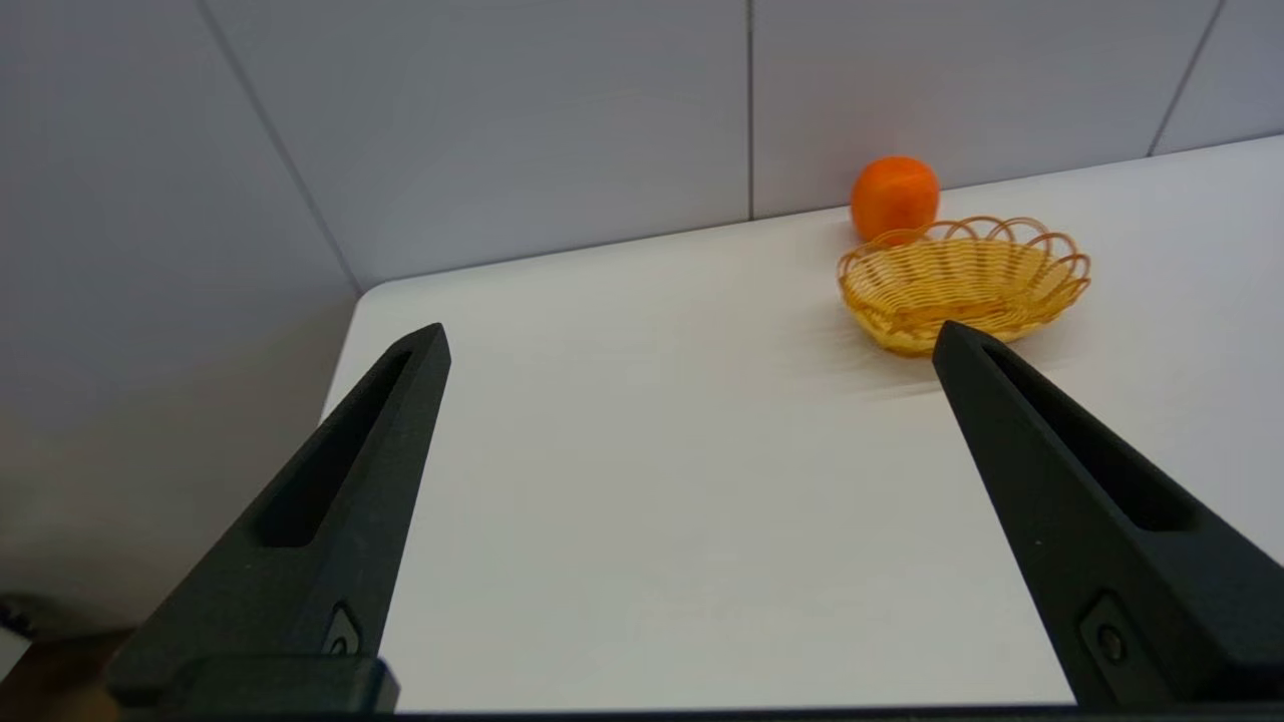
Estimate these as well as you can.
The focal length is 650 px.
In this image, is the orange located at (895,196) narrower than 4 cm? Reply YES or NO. NO.
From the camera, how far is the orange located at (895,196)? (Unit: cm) 54.2 cm.
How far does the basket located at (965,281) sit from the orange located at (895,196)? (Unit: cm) 9.2 cm.
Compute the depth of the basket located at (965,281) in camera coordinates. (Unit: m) 0.516 m.
